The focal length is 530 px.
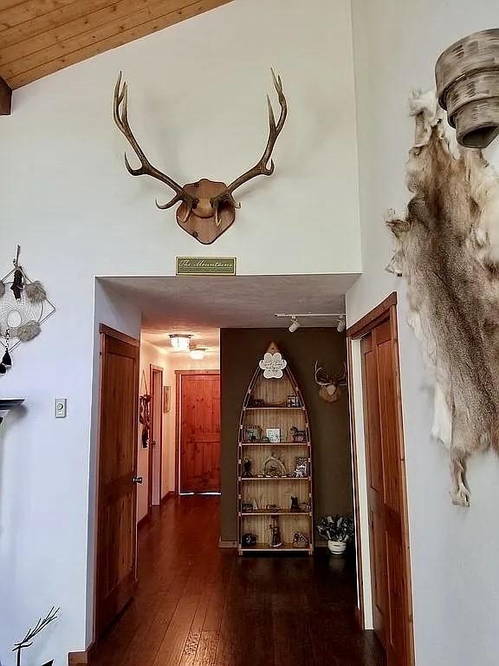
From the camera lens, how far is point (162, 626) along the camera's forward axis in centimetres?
351

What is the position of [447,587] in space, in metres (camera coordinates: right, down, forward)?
(0.70, 0.90, 1.85)

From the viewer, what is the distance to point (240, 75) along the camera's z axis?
3.50 metres

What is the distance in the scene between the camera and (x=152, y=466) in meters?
7.42

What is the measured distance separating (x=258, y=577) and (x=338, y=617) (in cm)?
106

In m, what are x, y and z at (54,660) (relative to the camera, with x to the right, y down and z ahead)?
(-1.12, 1.88, 3.02)

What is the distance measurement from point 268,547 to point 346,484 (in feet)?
3.43

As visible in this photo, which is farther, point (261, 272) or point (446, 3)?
point (261, 272)

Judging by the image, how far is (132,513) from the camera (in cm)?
423

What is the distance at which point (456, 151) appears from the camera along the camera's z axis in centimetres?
161

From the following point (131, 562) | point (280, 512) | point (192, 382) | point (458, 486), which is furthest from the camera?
point (192, 382)

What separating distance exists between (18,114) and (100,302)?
1.33 meters

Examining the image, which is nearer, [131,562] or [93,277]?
[93,277]

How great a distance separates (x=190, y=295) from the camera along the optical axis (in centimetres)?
389

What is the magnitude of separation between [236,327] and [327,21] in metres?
3.07

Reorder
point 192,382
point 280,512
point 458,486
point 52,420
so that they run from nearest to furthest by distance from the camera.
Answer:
point 458,486, point 52,420, point 280,512, point 192,382

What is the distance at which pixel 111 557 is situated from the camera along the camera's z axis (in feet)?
12.0

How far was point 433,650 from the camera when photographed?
2008 mm

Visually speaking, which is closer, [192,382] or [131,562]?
[131,562]

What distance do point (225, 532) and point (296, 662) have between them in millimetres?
2598

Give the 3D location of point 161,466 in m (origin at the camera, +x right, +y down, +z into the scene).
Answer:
(-1.32, 2.01, 7.88)

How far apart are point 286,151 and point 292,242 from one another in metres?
0.61

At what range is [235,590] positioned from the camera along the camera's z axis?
4.24 m
